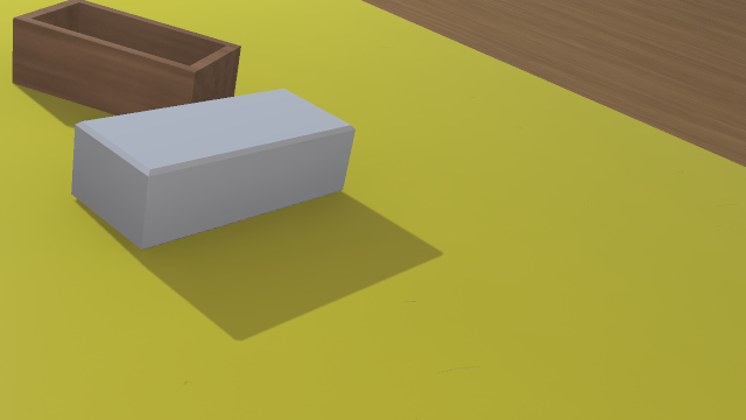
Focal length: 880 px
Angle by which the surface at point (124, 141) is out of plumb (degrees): 90°
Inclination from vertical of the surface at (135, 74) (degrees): 0°
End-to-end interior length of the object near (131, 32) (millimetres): 65 mm
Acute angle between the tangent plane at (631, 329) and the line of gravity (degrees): 90°
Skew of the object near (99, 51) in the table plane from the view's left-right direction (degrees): 16°
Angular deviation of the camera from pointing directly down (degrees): 63°
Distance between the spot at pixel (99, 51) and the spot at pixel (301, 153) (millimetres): 93 mm
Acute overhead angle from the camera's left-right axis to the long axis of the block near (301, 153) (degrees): 48°
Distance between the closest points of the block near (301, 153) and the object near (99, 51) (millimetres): 22 mm
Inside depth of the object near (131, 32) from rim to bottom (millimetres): 21 mm
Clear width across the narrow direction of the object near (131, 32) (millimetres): 32 mm
